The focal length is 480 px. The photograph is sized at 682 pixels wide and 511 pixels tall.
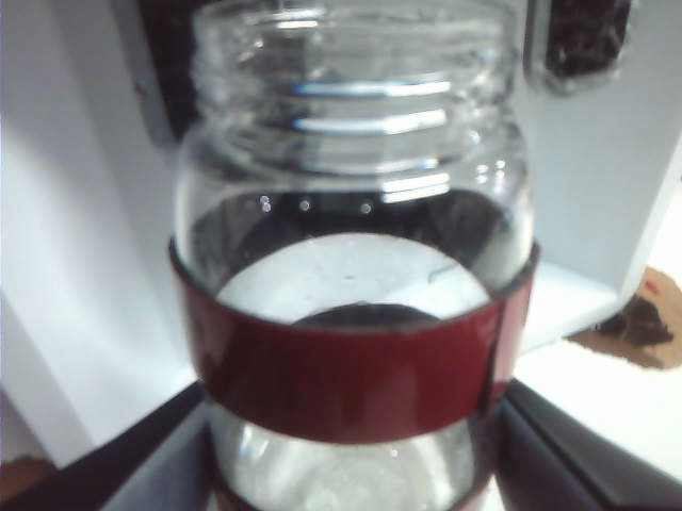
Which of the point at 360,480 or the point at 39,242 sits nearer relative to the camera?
the point at 360,480

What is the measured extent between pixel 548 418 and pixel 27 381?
12.3 cm

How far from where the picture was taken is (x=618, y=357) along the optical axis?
242 mm

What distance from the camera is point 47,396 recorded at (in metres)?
0.128

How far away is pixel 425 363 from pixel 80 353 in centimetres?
12.2

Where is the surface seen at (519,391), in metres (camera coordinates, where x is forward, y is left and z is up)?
(0.061, -0.021, -0.017)

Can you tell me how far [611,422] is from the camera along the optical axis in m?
0.215

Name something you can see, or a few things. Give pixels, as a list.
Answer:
- baffle (165, 64)
- water bottle (351, 266)

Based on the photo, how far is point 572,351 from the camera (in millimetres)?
245

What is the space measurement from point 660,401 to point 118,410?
8.91 inches

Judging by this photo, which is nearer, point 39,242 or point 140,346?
point 39,242

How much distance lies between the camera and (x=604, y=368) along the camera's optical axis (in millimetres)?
237

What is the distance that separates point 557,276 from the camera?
0.254 metres

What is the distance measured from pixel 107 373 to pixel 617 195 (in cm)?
20.6

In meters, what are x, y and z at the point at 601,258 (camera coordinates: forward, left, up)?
(0.227, -0.117, -0.001)

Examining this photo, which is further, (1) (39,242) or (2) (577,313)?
(2) (577,313)

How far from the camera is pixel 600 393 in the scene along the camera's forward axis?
227mm

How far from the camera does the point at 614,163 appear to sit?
0.203m
